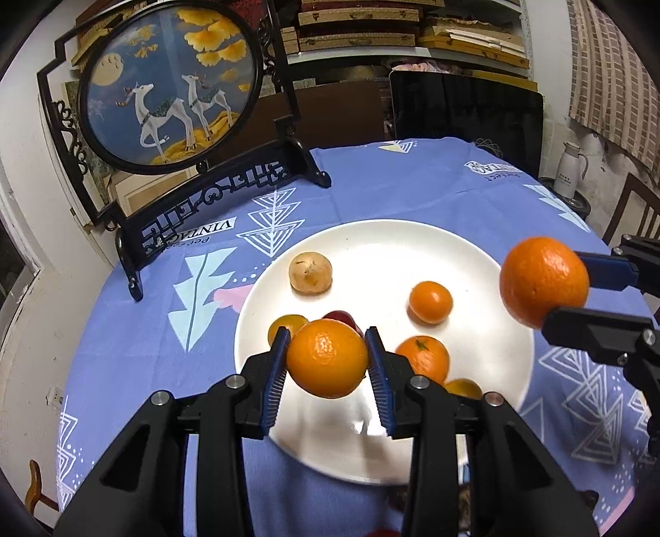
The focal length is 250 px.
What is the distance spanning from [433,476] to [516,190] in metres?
0.477

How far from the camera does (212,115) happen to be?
0.314 metres

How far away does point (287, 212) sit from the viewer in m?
0.393

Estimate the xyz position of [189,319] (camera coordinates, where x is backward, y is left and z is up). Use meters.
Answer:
(-0.262, 0.160, -0.056)

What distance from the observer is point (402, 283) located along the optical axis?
9.73 inches

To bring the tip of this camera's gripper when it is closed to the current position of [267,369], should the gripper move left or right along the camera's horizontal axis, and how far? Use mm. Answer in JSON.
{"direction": "left", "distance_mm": 21}

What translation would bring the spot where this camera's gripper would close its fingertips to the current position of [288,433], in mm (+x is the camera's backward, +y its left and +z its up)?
(-13, 25, -74)

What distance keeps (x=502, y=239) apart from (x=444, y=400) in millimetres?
299

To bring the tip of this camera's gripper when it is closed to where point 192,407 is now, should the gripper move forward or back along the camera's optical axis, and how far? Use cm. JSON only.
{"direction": "back", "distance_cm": 6.4}

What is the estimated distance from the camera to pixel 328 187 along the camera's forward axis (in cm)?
43.9

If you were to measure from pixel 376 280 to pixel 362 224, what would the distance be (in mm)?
68

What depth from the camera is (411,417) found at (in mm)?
64

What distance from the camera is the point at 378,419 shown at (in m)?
0.161

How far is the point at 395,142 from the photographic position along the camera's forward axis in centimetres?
56.7

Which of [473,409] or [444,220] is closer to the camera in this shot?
[473,409]

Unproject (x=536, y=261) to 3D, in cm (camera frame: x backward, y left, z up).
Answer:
(-7.3, -8.1, 0.4)

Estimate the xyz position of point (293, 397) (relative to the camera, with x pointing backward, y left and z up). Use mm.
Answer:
(-179, 25, -97)

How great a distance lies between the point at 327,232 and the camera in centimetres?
27.7

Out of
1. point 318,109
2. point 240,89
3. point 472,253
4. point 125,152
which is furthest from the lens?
point 318,109

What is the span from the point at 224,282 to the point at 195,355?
100 millimetres

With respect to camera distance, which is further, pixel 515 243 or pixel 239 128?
pixel 239 128

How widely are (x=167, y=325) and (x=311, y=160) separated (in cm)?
35.6

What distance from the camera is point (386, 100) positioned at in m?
0.933

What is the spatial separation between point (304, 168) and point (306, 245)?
245mm

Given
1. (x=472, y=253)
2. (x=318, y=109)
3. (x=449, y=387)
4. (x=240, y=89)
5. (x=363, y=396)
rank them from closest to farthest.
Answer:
(x=449, y=387)
(x=363, y=396)
(x=472, y=253)
(x=240, y=89)
(x=318, y=109)

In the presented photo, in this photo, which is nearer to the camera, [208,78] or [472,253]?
[472,253]

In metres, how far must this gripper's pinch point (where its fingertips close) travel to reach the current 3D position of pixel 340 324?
0.027
